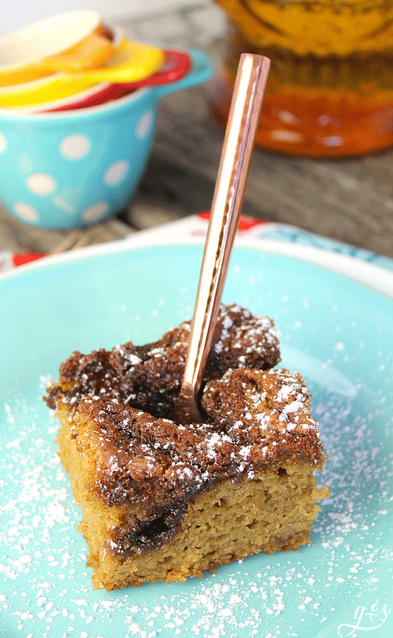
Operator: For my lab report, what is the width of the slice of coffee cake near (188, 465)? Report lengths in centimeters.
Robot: ~6.7 cm
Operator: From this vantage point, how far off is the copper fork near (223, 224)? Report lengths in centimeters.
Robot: ~28.4 cm
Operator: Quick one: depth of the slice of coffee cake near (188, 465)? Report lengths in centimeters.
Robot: ~26.9 cm
